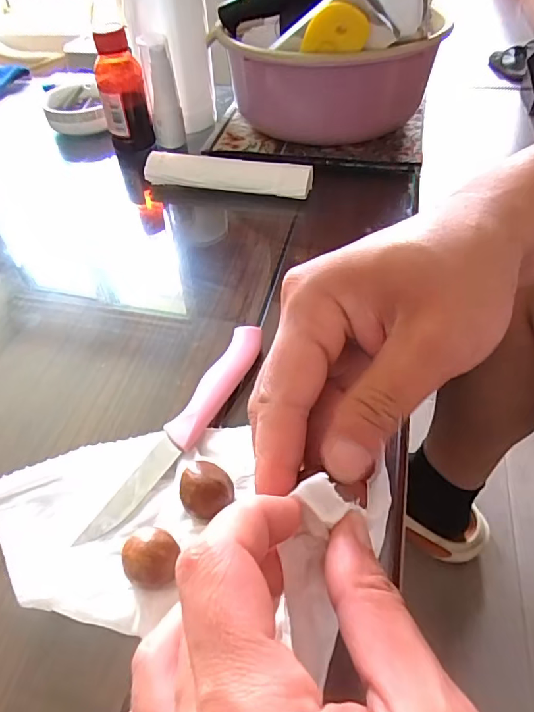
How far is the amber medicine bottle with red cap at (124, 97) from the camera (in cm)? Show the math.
Edge pixels: (109, 27), (134, 152)
Actual span across the view ≈ 12.1 cm
Apparent span = √((134 - 109)² + (152 - 27)²) = 127 px
Focal length ≈ 480 px
Distance = focal length × actual span / apparent span = 480 × 12.1 / 127 = 45.7 cm
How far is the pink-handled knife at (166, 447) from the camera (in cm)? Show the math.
Edge pixels: (259, 327), (97, 540)
Actual span across the view ≈ 13.8 cm
Apparent span = √((259 - 97)² + (540 - 327)²) = 268 px
Distance = focal length × actual span / apparent span = 480 × 13.8 / 268 = 24.7 cm
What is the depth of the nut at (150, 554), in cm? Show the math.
Edge pixels: (150, 526), (150, 590)
Actual span across the view ≈ 2.6 cm
Apparent span = 590 - 526 = 64 px
Distance = focal length × actual span / apparent span = 480 × 2.6 / 64 = 19.5 cm
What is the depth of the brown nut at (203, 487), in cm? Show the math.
Edge pixels: (206, 460), (206, 522)
Actual span across the view ≈ 2.8 cm
Apparent span = 522 - 460 = 62 px
Distance = focal length × actual span / apparent span = 480 × 2.8 / 62 = 21.7 cm
